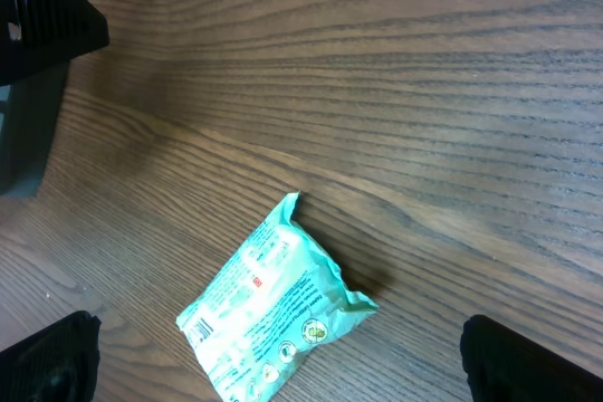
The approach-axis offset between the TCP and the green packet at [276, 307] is 7 centimeters.
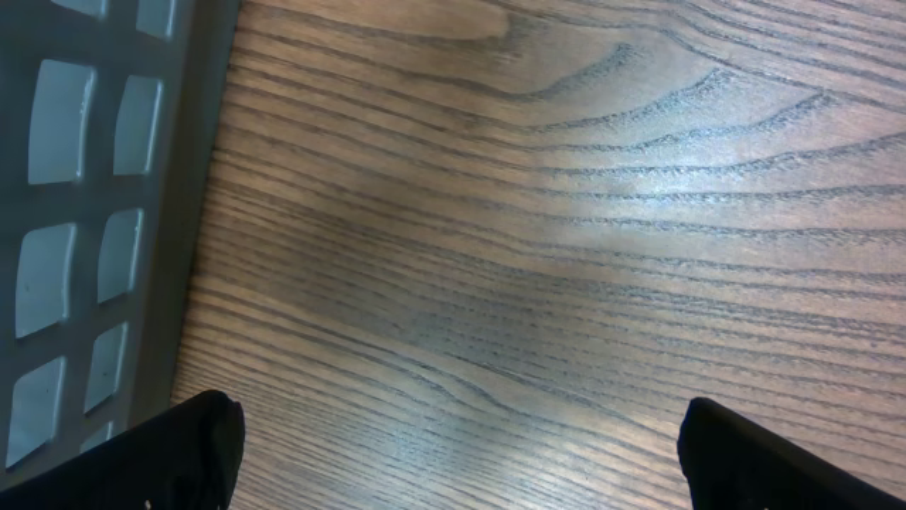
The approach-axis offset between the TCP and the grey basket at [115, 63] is 5 centimeters.
